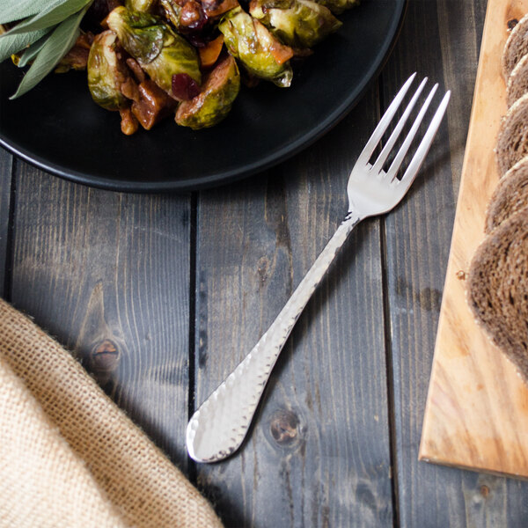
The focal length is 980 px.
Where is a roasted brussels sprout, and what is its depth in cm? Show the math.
Position in the image: (155, 47)
Opposite edges: (112, 11), (199, 84)
Apparent span = sqrt((199 - 112)^2 + (84 - 11)^2) = 114 px
Physical span: about 4.9 cm
Depth = focal length * physical span / apparent span = 980 * 4.9 / 114 = 42.1 cm
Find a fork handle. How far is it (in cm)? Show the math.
Position in the image: (255, 370)
Opposite edges: (197, 459), (354, 215)
Apparent span = sqrt((354 - 197)^2 + (459 - 215)^2) = 290 px
Physical span: about 12.3 cm
Depth = focal length * physical span / apparent span = 980 * 12.3 / 290 = 41.6 cm
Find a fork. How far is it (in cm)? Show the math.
Position in the image: (363, 202)
Opposite edges: (197, 461), (437, 86)
Apparent span = sqrt((437 - 197)^2 + (461 - 86)^2) = 445 px
Physical span: about 19.1 cm
Depth = focal length * physical span / apparent span = 980 * 19.1 / 445 = 42.1 cm
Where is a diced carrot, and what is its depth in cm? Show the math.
Position in the image: (210, 52)
Opposite edges: (201, 66), (222, 35)
Apparent span = sqrt((222 - 201)^2 + (66 - 35)^2) = 37 px
Physical span: about 1.6 cm
Depth = focal length * physical span / apparent span = 980 * 1.6 / 37 = 42.4 cm
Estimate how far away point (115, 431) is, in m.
0.41
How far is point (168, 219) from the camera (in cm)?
45.0
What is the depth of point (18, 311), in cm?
43.0
